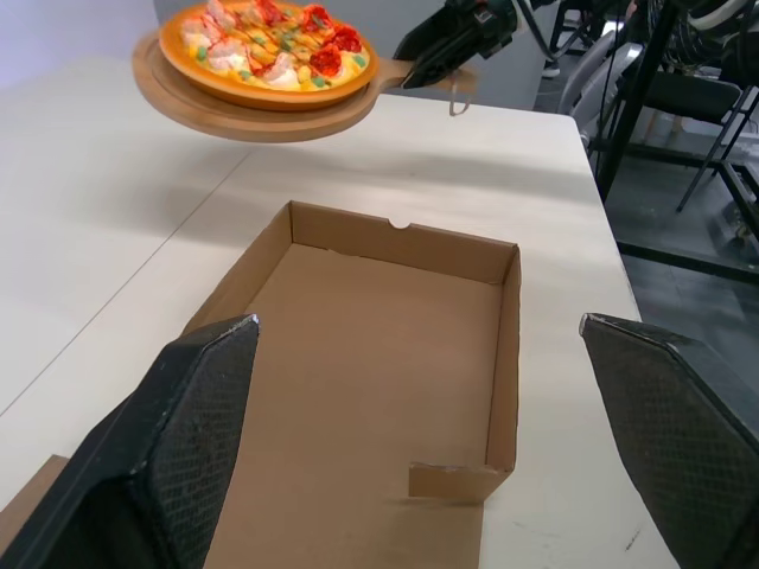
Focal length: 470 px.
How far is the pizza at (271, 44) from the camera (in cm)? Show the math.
True size ≈ 13.9 cm
Opposite edges: (181, 35), (369, 55)
Size in pixels = √((369 - 181)² + (55 - 35)²) = 189 px
Depth = focal length × true size / size in pixels = 470 × 13.9 / 189 = 34.6 cm
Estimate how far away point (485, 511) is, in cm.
24.7
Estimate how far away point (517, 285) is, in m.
0.33
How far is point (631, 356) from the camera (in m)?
0.08
